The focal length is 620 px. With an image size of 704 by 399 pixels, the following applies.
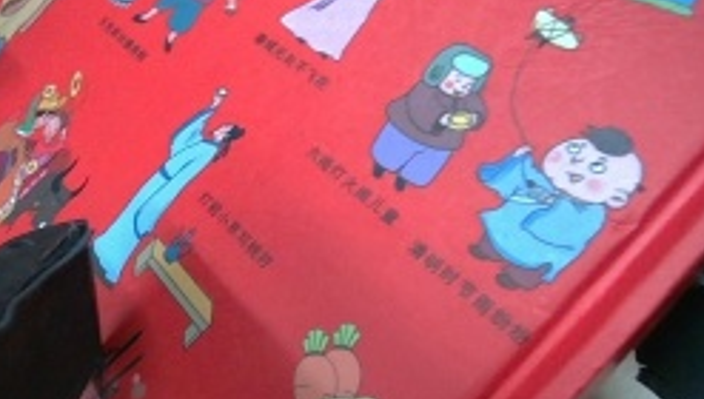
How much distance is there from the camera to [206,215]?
100 millimetres

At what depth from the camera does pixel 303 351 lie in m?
0.086

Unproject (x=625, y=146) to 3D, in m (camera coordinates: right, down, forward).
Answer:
(0.035, -0.007, 0.081)

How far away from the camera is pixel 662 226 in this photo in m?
0.077

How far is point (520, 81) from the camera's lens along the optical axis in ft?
0.290

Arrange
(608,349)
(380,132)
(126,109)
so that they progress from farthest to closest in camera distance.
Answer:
1. (126,109)
2. (380,132)
3. (608,349)

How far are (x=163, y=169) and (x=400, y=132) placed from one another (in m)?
0.043

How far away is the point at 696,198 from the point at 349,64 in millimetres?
53

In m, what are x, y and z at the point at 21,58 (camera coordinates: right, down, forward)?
(-0.074, -0.031, 0.133)

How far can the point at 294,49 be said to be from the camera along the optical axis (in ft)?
0.349

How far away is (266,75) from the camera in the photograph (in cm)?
10.7

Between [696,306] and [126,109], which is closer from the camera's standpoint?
[696,306]

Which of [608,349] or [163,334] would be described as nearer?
[608,349]

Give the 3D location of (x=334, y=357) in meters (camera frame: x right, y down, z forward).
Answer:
(-0.002, 0.021, 0.084)

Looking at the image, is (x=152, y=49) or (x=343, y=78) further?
(x=152, y=49)

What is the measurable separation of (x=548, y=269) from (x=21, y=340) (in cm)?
6.2

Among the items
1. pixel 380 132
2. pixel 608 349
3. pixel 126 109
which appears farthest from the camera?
pixel 126 109

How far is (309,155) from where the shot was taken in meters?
0.096

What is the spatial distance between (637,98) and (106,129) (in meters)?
0.090

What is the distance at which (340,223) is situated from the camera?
9.0cm

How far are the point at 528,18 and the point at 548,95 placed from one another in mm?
14

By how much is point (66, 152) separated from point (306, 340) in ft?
0.212

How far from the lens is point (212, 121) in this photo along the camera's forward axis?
107mm
